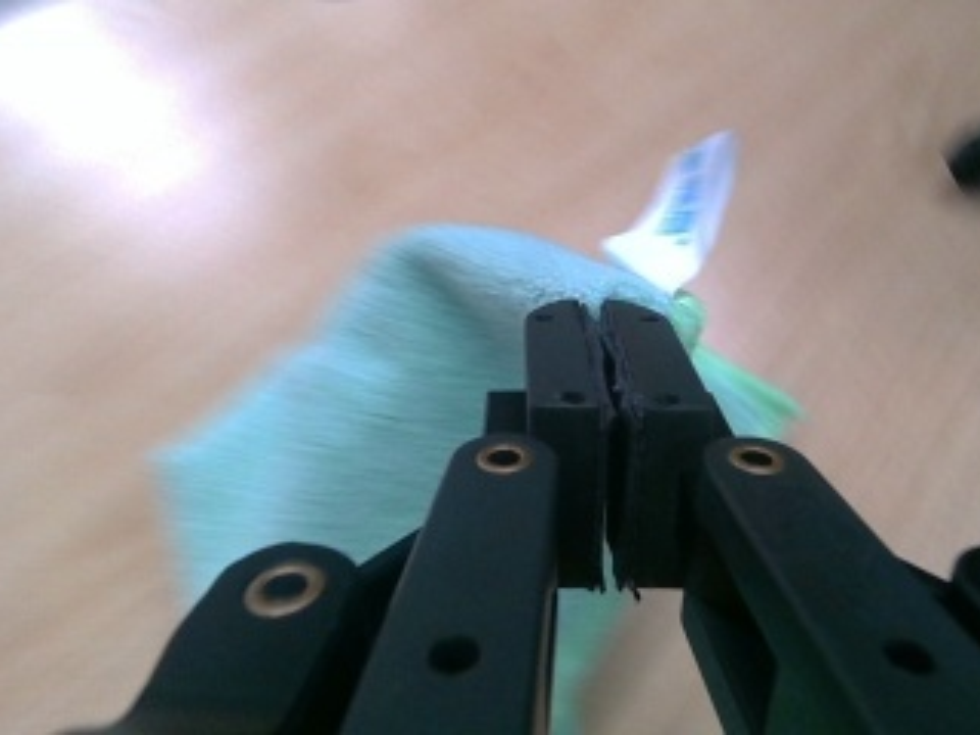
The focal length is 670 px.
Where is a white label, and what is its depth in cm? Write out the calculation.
Location: (684, 209)
Endpoints: (660, 186), (715, 235)
Apparent size = √((715 - 660)² + (235 - 186)²) = 74 px
True size ≈ 3.0 cm
Depth = focal length × true size / apparent size = 670 × 3.0 / 74 = 27.2 cm
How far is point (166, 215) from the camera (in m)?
0.25
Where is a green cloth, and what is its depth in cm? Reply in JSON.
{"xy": [390, 369], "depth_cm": 21.6}
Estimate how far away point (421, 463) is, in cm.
20.2
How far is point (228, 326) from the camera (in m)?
0.23
